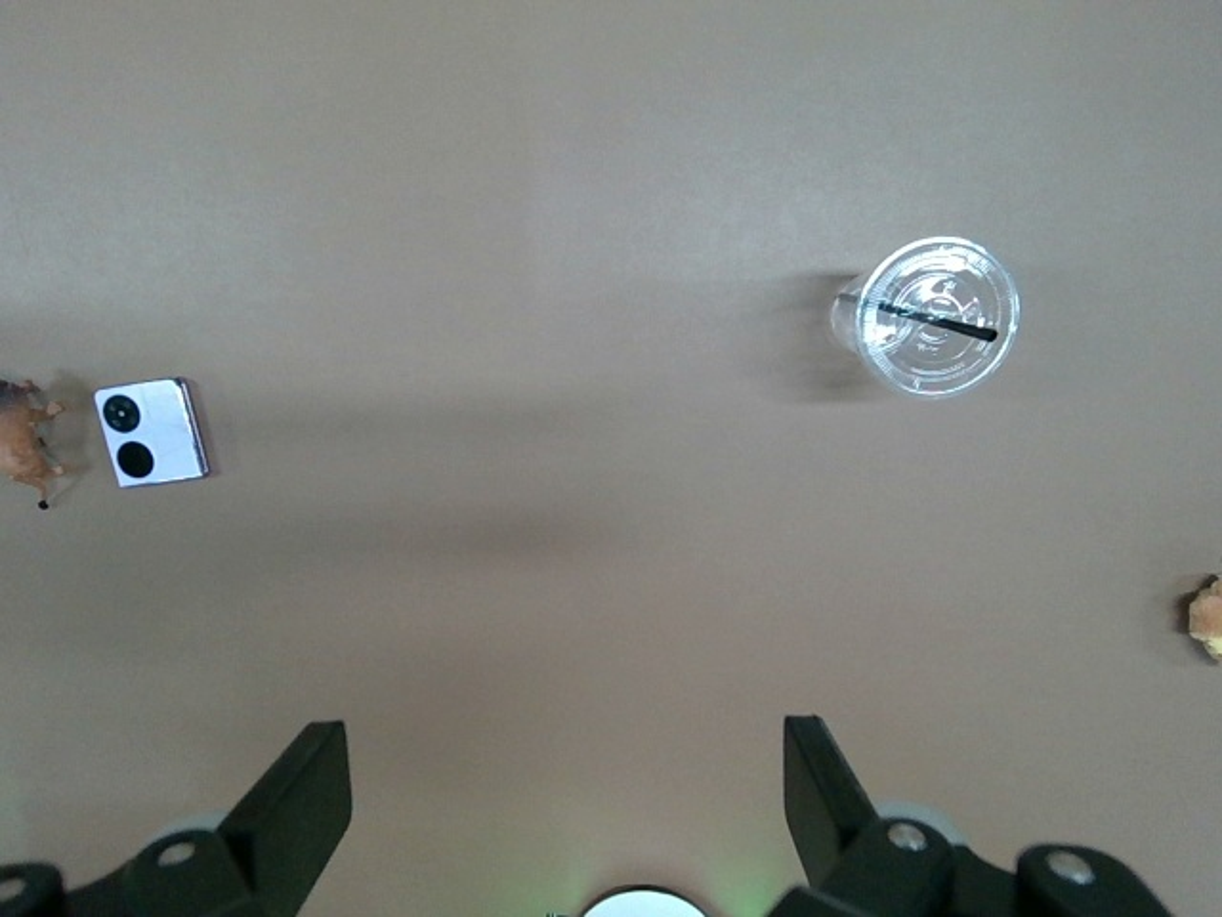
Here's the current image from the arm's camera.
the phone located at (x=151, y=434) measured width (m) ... 0.082
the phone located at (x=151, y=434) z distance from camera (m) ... 0.612
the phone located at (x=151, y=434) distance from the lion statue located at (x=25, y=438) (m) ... 0.107
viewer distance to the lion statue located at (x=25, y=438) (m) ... 0.613
